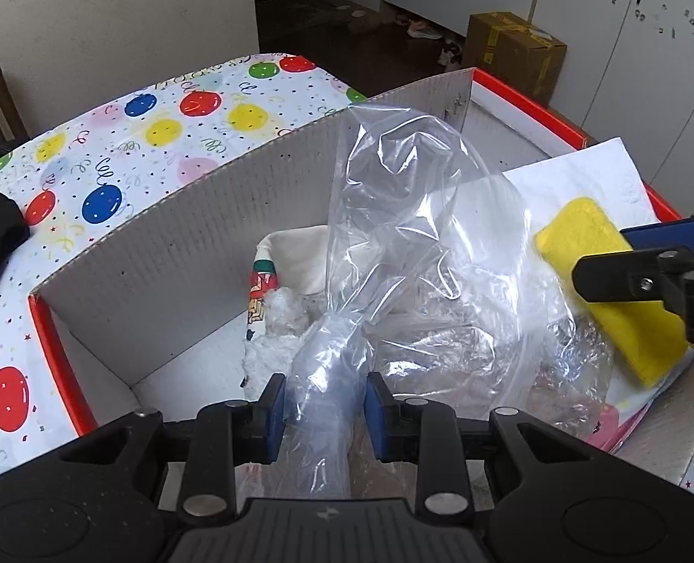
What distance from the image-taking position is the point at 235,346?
23.4 centimetres

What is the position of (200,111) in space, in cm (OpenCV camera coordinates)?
(-14.4, -17.0, 36.8)

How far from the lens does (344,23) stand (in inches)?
84.81

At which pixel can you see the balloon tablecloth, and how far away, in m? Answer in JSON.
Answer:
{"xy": [109, 138], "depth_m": 0.345}

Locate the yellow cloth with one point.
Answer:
(600, 248)

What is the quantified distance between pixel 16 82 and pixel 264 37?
162.3 centimetres

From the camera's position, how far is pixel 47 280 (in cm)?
13.1

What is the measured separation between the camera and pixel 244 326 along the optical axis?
0.792ft

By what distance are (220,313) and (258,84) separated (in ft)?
0.94

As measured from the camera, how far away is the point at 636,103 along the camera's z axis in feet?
4.04

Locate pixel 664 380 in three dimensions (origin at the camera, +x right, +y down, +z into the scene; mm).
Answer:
(143, 44, 140)

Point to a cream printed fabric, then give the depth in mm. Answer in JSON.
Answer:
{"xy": [297, 260], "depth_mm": 224}

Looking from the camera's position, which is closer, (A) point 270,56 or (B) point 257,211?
(B) point 257,211

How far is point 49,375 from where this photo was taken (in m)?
0.21

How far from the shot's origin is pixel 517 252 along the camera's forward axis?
0.538 ft

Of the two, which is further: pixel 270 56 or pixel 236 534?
pixel 270 56

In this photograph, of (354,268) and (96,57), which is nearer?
(354,268)

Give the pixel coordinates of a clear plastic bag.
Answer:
[401, 226]

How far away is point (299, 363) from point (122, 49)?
1119 mm

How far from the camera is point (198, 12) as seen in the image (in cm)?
91.2

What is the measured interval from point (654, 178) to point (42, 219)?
6.262 feet
